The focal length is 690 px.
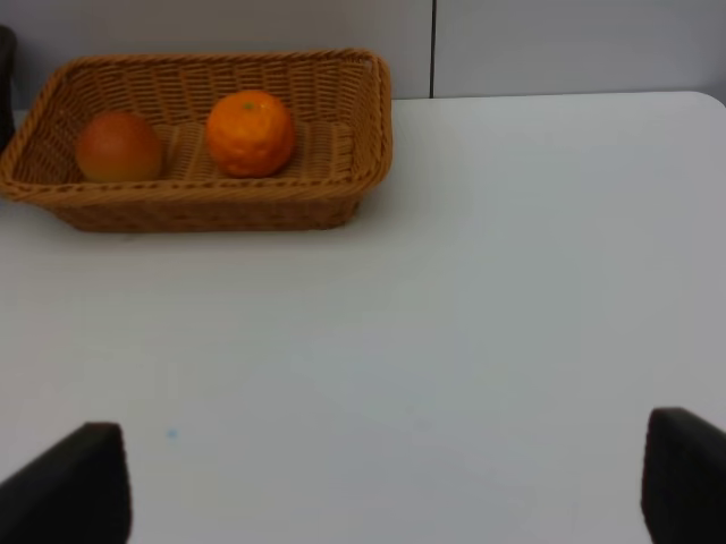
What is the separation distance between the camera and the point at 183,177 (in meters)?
0.591

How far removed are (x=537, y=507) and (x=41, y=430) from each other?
302 millimetres

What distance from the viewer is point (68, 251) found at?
54.4cm

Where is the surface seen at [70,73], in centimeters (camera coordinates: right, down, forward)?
(-25.3, -17.2, 60.0)

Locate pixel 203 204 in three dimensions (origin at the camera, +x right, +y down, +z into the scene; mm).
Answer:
(-120, -51, 511)

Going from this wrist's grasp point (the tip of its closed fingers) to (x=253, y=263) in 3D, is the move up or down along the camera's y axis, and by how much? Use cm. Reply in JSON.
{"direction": "up", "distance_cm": 3.7}

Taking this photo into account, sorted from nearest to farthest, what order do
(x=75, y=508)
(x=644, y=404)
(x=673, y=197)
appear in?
(x=75, y=508) → (x=644, y=404) → (x=673, y=197)

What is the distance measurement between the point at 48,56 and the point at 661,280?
21.81 inches

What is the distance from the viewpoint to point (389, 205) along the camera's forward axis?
567mm

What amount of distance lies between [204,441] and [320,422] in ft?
0.233

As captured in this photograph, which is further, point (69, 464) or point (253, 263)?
point (253, 263)

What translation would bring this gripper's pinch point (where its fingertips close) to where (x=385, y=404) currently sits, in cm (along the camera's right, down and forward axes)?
(1.0, 5.3, 31.7)

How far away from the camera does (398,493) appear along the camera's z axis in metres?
0.395

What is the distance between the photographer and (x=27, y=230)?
0.561m

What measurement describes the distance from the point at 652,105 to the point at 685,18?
0.078 m

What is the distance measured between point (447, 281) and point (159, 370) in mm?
211

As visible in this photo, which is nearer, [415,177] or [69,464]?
[69,464]

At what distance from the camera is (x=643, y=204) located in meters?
0.556

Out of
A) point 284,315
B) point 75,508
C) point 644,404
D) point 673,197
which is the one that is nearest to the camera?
point 75,508

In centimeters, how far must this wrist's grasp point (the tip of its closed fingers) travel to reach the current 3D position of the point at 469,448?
30.8

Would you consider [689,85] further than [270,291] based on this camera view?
Yes

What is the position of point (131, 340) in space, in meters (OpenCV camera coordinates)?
(-0.162, 0.046, 0.480)

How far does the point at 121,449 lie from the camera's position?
114 mm

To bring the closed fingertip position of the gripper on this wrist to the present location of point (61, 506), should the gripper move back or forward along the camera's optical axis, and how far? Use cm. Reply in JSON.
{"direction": "back", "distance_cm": 3.0}

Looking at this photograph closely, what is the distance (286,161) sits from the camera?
586 mm

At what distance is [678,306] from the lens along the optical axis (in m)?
0.483

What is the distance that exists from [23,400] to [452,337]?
28.3 cm
